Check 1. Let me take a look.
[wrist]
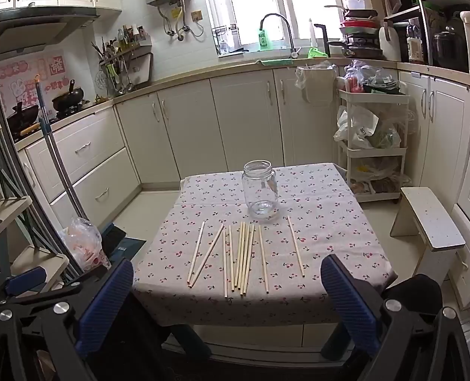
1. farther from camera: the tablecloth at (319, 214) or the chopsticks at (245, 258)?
tablecloth
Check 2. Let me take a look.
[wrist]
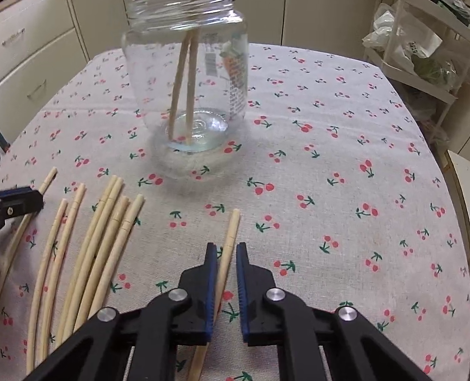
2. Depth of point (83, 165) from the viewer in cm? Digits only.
17.1
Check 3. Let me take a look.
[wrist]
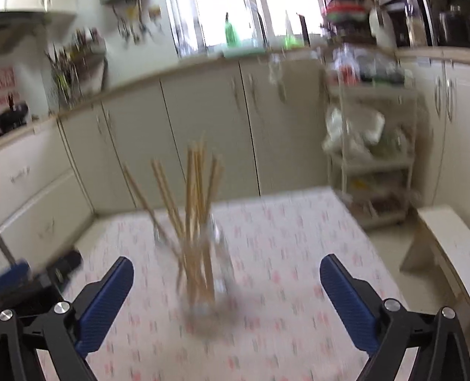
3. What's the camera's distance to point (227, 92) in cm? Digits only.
94.7
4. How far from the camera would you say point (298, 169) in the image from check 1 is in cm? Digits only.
74.5
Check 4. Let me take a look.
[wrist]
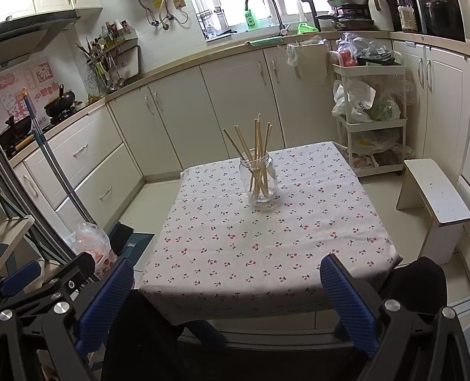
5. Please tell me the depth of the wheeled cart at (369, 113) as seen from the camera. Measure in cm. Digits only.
93.6
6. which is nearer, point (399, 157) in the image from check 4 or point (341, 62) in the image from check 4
point (341, 62) in the image from check 4
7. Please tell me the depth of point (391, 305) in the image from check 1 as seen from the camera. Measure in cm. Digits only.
6.4
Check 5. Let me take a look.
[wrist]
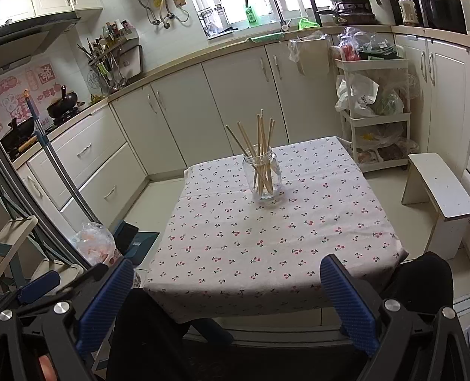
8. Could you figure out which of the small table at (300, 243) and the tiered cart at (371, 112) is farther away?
tiered cart
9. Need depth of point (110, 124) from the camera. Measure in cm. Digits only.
141.0
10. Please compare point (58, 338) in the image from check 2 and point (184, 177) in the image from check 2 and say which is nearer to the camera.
point (58, 338) in the image from check 2
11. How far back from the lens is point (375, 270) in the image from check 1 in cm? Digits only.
34.1
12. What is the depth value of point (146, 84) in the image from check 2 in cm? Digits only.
12.8
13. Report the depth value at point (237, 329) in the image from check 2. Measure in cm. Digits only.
10.4
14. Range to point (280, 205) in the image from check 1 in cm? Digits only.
59.4
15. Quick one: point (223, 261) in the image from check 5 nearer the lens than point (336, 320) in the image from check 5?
yep
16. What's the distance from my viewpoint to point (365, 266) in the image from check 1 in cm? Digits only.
35.8
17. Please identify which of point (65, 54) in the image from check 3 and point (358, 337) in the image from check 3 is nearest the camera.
point (358, 337) in the image from check 3
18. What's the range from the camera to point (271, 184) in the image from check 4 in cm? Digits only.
54.6
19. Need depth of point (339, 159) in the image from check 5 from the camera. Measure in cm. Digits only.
59.7
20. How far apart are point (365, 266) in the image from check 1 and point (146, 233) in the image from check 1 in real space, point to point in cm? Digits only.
122.0
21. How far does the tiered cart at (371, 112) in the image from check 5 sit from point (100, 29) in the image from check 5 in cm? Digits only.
225.0
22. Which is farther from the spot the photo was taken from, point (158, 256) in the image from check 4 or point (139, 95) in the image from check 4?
point (139, 95) in the image from check 4
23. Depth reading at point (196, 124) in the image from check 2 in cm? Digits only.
15.7
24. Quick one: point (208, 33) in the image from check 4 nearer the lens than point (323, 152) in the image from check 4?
nope
